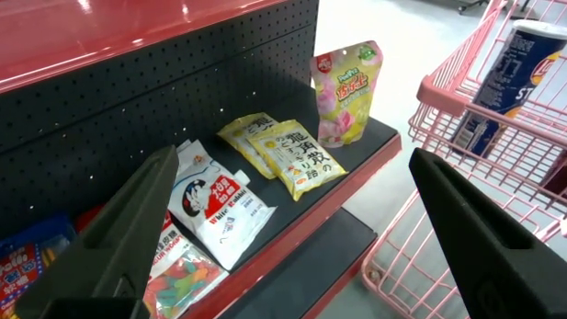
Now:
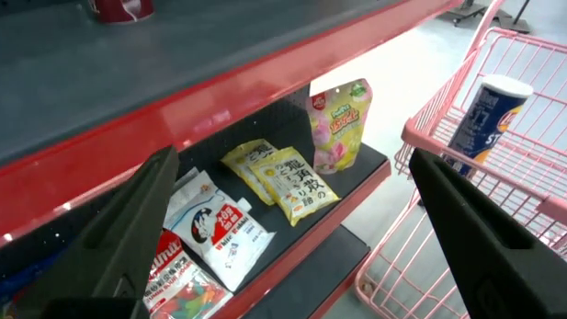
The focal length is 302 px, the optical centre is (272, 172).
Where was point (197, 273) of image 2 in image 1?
[187, 249]
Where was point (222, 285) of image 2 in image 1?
[217, 262]
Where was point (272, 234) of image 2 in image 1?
[273, 209]
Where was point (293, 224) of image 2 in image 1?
[296, 199]
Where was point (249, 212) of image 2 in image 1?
[247, 185]
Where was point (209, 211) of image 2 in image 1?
[202, 183]
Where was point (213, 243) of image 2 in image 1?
[207, 216]
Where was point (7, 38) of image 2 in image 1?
out of view
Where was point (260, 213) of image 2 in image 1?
[259, 187]
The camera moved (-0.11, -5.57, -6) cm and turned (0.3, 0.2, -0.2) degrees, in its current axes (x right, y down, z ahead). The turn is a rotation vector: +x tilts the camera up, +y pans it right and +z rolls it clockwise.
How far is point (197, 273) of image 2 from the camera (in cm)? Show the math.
In image 1: (187, 249)
Lens distortion: small
Corrected for the turn = (187, 249) rotated by (-0.3, -0.2, 0.2) degrees = (185, 250)
Parallax in y = 250 − 273 = -23 px
Pixels from centre = 250 − 172 = 78 px
Depth = (focal length × move down − pixels from centre × move ahead) / parallax = (302 × (-5.57) − 78 × (-6)) / (-23) = (-1682.14 − (-468)) / (-23) = -1214.14 / (-23) = 52.8 cm
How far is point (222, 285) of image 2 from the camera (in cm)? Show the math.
In image 1: (217, 262)
Lens distortion: small
Corrected for the turn = (217, 262) rotated by (-0.3, -0.2, 0.2) degrees = (216, 264)
Parallax in y = 264 − 285 = -21 px
Pixels from centre = 264 − 172 = 92 px
Depth = (focal length × move down − pixels from centre × move ahead) / parallax = (302 × (-5.57) − 92 × (-6)) / (-21) = (-1682.14 − (-552)) / (-21) = -1130.14 / (-21) = 53.8 cm
